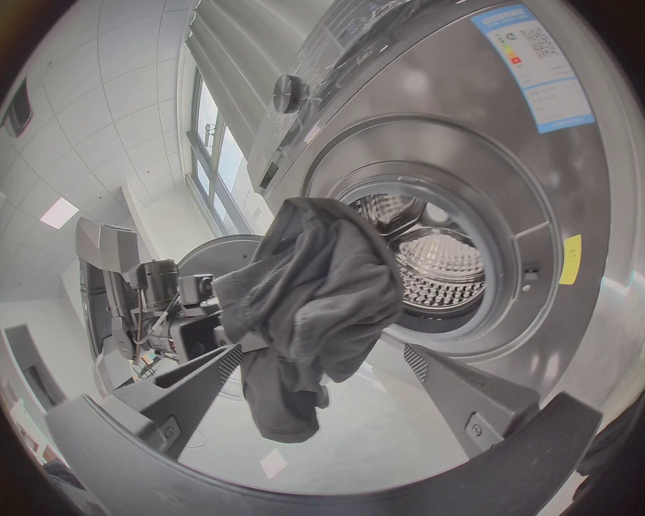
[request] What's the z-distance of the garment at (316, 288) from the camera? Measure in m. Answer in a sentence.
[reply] In camera coordinates, the garment at (316, 288) has a depth of 0.103 m.
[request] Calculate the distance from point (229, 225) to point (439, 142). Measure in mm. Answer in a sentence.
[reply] Measured point to point, point (229, 225) and point (439, 142) are 3634 mm apart.
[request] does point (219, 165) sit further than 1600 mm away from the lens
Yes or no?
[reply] Yes.
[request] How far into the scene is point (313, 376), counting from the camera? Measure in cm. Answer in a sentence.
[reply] From the viewpoint of this photo, point (313, 376) is 12.4 cm away.
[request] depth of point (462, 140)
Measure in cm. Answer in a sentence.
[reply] Point (462, 140) has a depth from the camera of 11.2 cm.
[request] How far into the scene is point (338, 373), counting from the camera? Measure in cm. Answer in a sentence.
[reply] Along the camera's viewing axis, point (338, 373) is 12.4 cm out.
